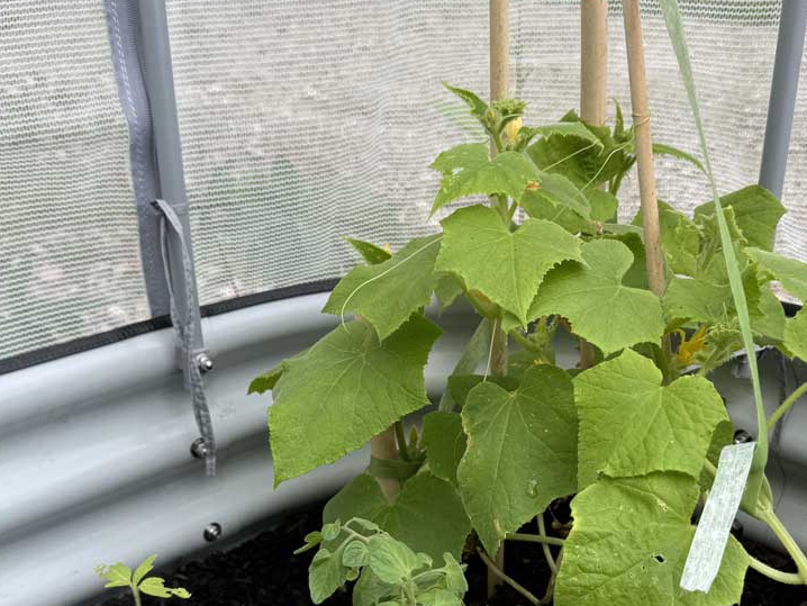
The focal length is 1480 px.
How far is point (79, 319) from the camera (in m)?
1.13
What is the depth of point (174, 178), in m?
1.12
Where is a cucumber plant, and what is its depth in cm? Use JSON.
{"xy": [577, 391], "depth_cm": 87.3}
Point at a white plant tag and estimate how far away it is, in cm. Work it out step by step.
Position in the image: (717, 517)
Opposite edges: (694, 589), (747, 441)
Size in pixels = √((747 - 694)² + (589 - 441)²) = 157 px
True size ≈ 8.7 cm
Distance = focal length · true size / size in pixels = 1480 · 8.7 / 157 = 82.0 cm
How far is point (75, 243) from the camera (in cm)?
110.8
